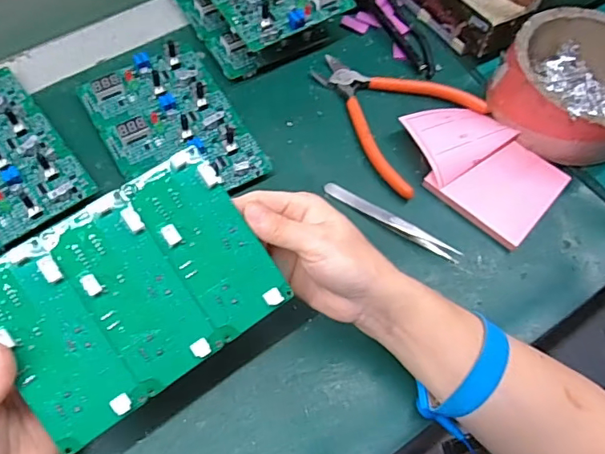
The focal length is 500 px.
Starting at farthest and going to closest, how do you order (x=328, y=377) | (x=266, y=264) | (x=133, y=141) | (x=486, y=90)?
1. (x=486, y=90)
2. (x=133, y=141)
3. (x=328, y=377)
4. (x=266, y=264)

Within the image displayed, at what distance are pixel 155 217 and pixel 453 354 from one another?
192 mm

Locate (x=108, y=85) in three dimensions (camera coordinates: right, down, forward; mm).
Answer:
(-162, -115, 410)

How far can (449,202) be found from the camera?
1.354ft

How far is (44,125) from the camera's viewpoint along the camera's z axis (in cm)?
38.9

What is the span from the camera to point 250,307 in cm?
28.1

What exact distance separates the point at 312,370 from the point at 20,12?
44.8cm

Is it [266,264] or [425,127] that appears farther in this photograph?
[425,127]

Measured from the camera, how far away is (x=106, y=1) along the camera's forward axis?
0.52 meters

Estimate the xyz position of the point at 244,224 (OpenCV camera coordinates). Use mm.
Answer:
(-35, 0, 290)

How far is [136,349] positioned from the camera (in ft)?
0.84

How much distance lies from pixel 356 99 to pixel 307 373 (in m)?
0.24

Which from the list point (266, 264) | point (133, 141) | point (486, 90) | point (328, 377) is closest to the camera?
point (266, 264)

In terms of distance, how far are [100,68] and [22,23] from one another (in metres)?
0.12

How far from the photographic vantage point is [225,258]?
0.930 feet

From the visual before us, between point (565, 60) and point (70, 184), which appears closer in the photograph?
point (70, 184)

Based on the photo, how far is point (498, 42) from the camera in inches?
18.45

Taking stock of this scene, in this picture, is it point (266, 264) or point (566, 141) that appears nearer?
point (266, 264)

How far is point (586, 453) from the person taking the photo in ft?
0.97

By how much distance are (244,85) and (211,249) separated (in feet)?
0.70

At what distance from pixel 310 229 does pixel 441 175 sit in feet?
0.54

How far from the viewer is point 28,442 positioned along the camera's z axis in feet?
0.84

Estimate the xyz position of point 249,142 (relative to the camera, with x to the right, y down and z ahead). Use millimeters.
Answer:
(-45, -66, 407)
